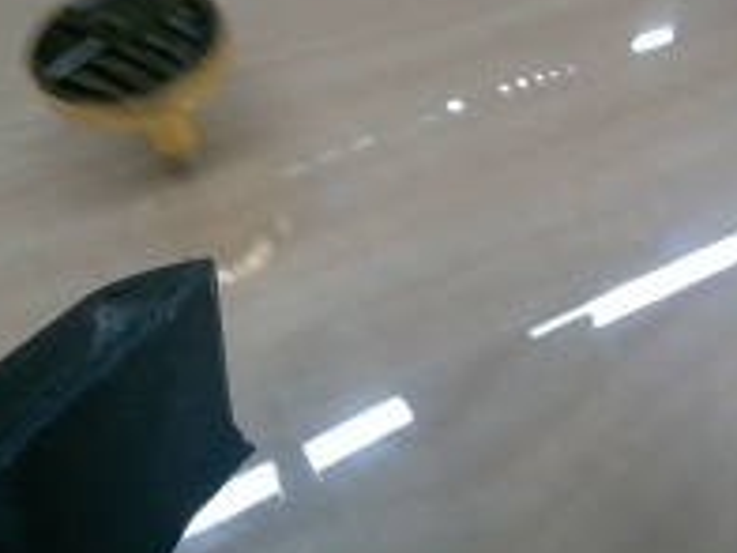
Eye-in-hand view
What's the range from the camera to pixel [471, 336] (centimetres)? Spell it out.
Fifteen centimetres
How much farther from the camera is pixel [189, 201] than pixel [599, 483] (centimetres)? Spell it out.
Four centimetres
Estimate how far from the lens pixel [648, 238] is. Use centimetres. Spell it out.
Fifteen centimetres
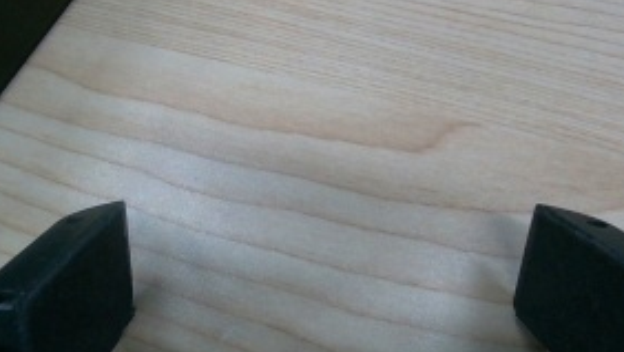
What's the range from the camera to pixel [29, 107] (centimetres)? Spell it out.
Twelve centimetres
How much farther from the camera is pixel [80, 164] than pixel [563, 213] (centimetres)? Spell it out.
Three centimetres
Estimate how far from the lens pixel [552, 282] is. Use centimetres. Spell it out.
Eight centimetres
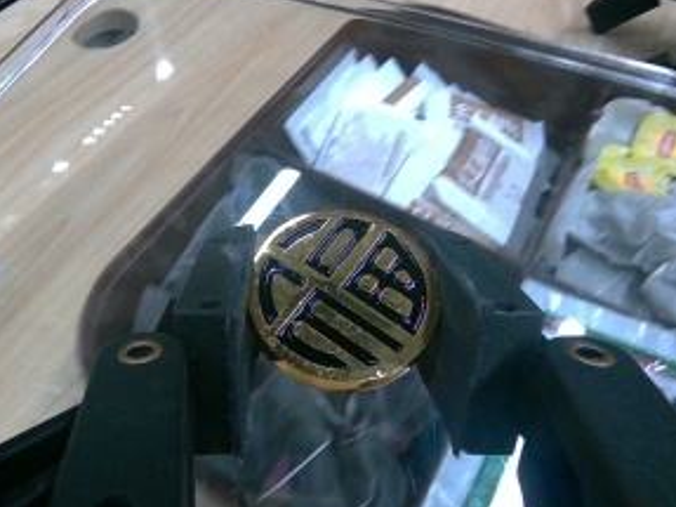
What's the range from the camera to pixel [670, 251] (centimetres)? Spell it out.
Twenty-one centimetres
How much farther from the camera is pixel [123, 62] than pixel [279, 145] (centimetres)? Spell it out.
Ten centimetres
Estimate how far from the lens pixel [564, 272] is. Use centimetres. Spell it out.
Twenty-three centimetres
